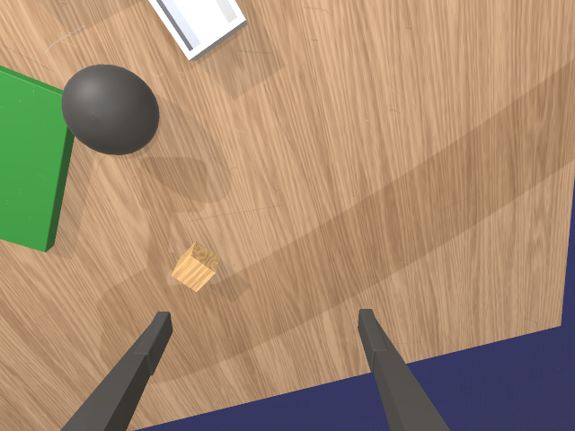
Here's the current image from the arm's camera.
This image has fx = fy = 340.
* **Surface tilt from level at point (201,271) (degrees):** 1
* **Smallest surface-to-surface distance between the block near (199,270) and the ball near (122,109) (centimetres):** 9
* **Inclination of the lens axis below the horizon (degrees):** 66
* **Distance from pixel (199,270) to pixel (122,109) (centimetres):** 14
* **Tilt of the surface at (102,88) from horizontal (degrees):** 37
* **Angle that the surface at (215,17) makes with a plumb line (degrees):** 90
